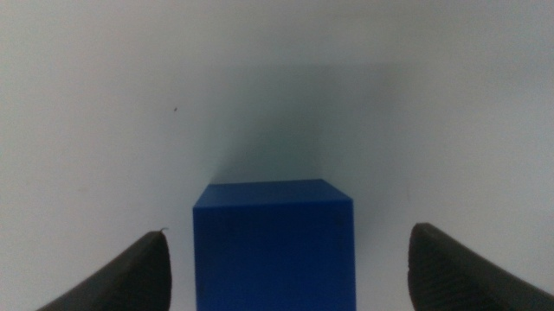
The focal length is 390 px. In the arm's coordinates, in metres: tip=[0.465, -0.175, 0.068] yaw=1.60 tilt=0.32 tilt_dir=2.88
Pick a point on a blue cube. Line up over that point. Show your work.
Blue cube: at (273, 225)
Spot straight below the gripper: (291, 245)
Offset right in the picture ≈ -0.006 m
Offset up in the picture ≈ 0.007 m
Picture right, in the arm's axes = (cos(yaw), sin(yaw)) = (cos(1.60), sin(1.60)) = (-0.029, 1.000)
Picture up, in the arm's axes = (-sin(yaw), cos(yaw)) = (-1.000, -0.029)
Move = offset right · picture right + offset up · picture up = -0.006 · (-0.029, 1.000) + 0.007 · (-1.000, -0.029) = (-0.007, -0.006) m
New position = tip + move = (0.465, -0.175) + (-0.007, -0.006) = (0.458, -0.181) m
Length of the move = √((-0.007)² + (-0.006)²) = 0.009 m
Lined up before the move (within 0.02 m)? 0.009 < 0.02, so yes
